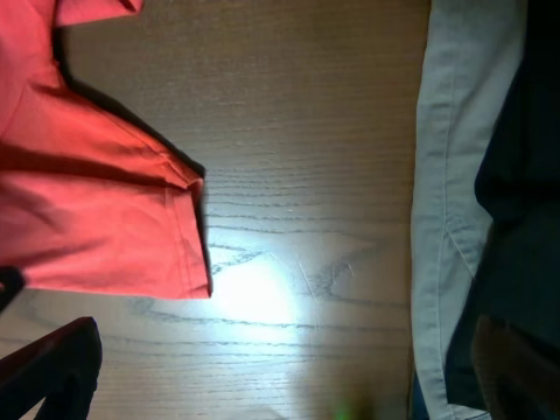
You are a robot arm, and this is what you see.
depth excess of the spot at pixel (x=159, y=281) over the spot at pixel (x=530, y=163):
75 mm
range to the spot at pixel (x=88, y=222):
273 mm
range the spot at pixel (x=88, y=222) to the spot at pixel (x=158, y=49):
131 mm
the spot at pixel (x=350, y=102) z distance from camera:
243 mm
